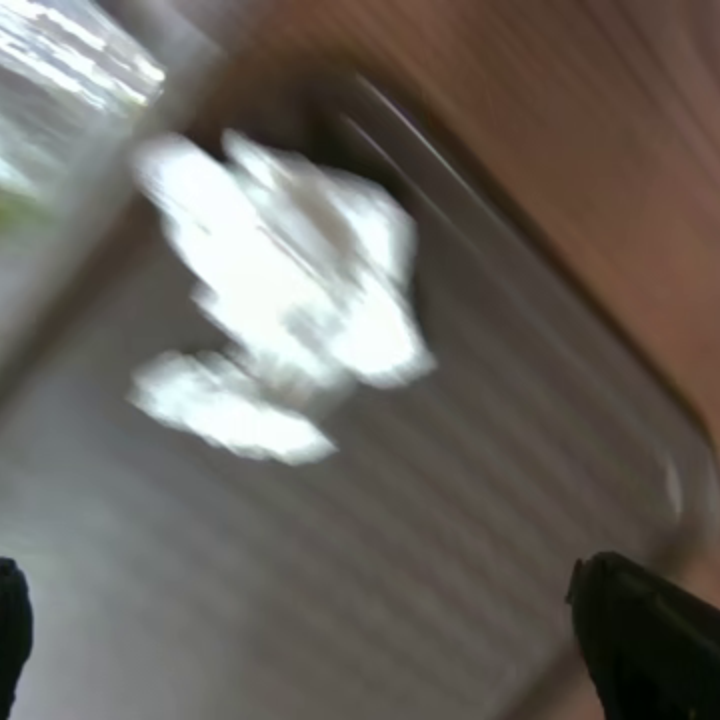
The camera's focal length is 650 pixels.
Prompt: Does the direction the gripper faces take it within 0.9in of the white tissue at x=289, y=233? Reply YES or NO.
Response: YES

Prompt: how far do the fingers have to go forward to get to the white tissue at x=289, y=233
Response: 15.3cm along the approach axis.

